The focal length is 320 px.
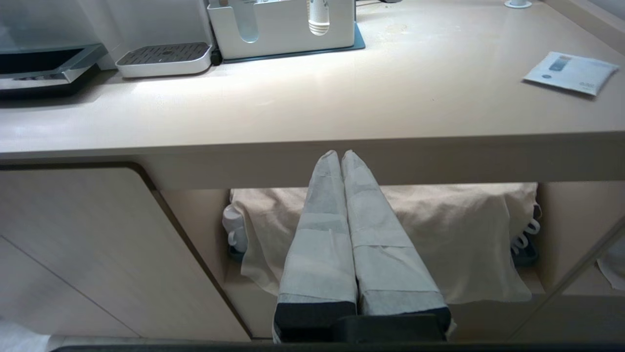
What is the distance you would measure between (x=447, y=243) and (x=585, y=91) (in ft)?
1.344

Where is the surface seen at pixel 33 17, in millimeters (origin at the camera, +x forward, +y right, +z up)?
(620, -548, 319)

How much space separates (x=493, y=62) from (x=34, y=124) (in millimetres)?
823

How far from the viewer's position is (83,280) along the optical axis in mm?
820

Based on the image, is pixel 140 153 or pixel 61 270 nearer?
pixel 140 153

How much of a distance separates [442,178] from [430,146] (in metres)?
0.072

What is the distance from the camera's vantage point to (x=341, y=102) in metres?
0.507

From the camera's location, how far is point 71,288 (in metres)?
0.864

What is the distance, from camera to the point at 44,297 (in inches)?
36.77

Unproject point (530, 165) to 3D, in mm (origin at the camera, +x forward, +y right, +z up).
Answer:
(456, 318, 20)

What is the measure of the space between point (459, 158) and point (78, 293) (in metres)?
1.036

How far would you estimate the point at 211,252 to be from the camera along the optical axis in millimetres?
756

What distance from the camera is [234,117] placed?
506 millimetres

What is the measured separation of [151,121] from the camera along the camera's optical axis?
1.718ft

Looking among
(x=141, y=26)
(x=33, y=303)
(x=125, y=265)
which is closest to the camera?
(x=141, y=26)

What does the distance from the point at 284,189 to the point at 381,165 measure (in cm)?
36.5

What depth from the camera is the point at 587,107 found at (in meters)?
0.443

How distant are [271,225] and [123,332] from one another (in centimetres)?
76.4

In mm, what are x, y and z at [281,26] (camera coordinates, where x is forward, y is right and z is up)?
(612, -59, 298)

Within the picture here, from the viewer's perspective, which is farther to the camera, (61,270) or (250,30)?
(61,270)

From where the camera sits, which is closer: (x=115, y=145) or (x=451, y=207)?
(x=115, y=145)

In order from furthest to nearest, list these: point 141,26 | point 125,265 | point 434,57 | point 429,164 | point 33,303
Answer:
point 33,303
point 125,265
point 141,26
point 434,57
point 429,164

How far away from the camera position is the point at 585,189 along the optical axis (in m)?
0.611
